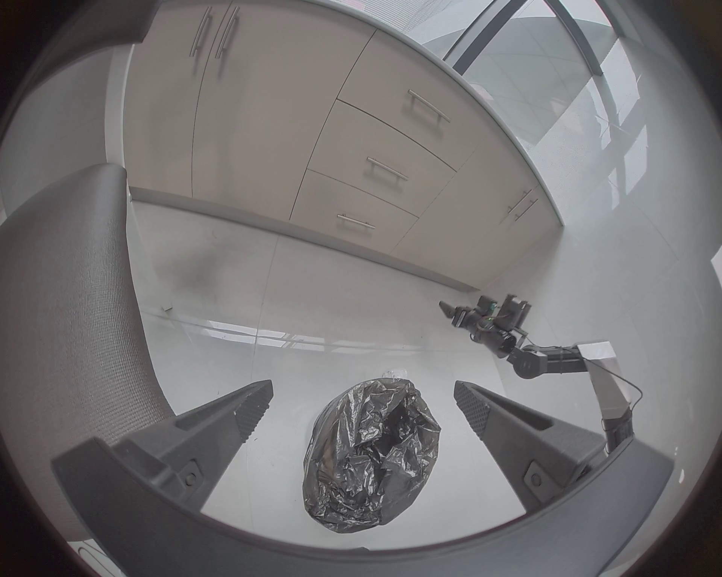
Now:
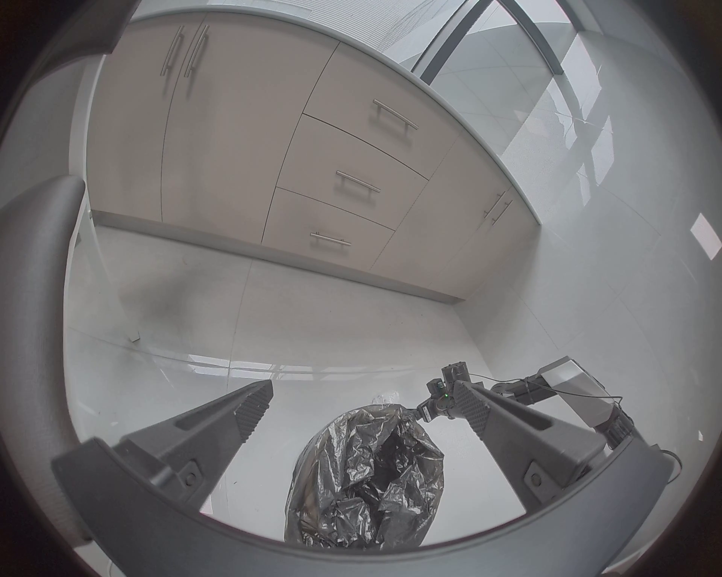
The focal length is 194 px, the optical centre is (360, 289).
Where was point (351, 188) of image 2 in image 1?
[380, 174]
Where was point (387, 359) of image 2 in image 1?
[399, 339]
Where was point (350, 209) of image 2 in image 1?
[377, 194]
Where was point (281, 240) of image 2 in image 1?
[309, 220]
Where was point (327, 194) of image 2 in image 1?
[356, 178]
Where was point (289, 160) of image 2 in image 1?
[322, 144]
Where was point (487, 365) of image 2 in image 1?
[493, 357]
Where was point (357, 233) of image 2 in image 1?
[382, 217]
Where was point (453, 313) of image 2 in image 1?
[466, 301]
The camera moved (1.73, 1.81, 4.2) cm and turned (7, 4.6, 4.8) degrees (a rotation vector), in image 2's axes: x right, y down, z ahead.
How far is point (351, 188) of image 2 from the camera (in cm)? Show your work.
Same point in image 1: (380, 174)
Lens distortion: too large to triangulate
Estimated depth ≈ 57.1 cm
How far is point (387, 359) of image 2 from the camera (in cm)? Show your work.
Same point in image 1: (399, 339)
Lens distortion: small
With the camera's turn undone = (399, 339) rotated by (-7, -4.6, -4.8) degrees = (389, 361)
Disparity in x = 389 − 387 = 2 px, too small to triangulate
Estimated depth ≈ 70.9 cm
